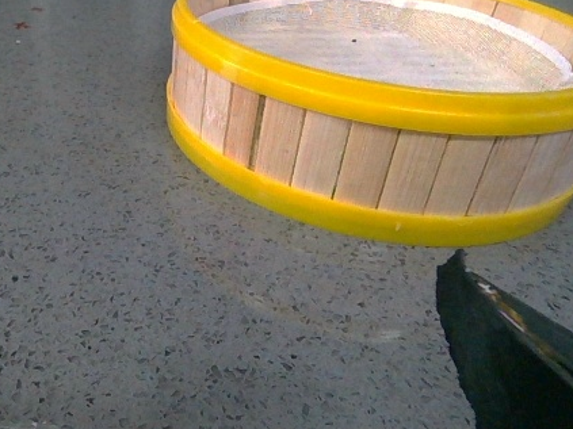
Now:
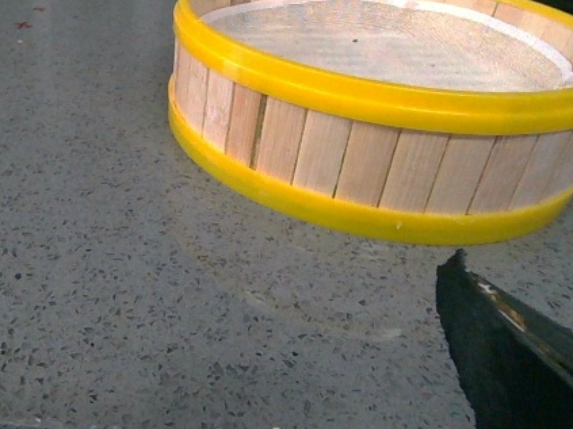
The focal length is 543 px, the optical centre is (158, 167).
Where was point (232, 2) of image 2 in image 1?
[230, 2]
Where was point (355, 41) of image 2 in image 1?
[354, 41]
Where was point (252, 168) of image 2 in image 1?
[251, 169]
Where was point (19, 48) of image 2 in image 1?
[17, 48]
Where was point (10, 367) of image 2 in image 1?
[6, 370]
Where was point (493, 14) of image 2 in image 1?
[493, 14]
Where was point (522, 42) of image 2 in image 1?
[521, 42]
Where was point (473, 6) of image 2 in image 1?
[472, 5]
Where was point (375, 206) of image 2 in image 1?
[374, 207]
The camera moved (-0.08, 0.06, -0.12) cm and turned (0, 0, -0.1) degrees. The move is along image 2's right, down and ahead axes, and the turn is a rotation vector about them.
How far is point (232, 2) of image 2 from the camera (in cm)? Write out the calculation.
Same point in image 1: (230, 2)
Lens distortion: small
Corrected for the turn = (230, 2) rotated by (0, 0, 0.1) degrees = (230, 2)
Parallax in x = 230 - 232 = -2 px, too small to triangulate
Estimated depth ~ 35.6 cm
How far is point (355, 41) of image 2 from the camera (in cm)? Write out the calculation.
Same point in image 1: (354, 41)
Lens distortion: small
Corrected for the turn = (354, 41) rotated by (0, 0, 0.1) degrees = (354, 41)
Parallax in x = 354 - 355 = -1 px, too small to triangulate
Estimated depth ~ 36.0 cm
